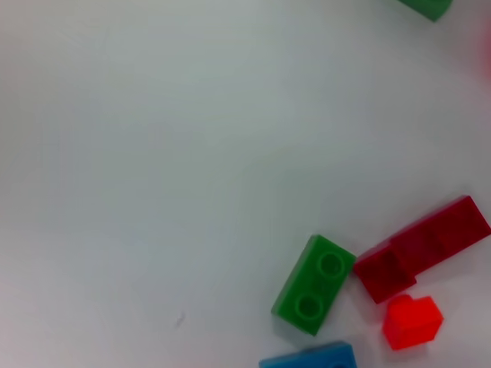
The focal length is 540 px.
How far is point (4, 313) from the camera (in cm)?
18.5
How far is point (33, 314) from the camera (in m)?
0.186
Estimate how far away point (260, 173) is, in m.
0.201
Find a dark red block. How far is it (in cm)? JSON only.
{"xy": [424, 248], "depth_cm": 19.5}
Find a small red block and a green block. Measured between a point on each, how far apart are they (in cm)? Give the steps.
Small red block: at (412, 322), depth ≈ 18.3 cm
Green block: at (313, 284), depth ≈ 18.7 cm
Gap across the image ≈ 3.4 cm
Depth gap = 18.7 - 18.3 = 0.4 cm
Total distance = √(gap across the image² + depth gap²) = √(3.4² + 0.4²) = 3.4 cm
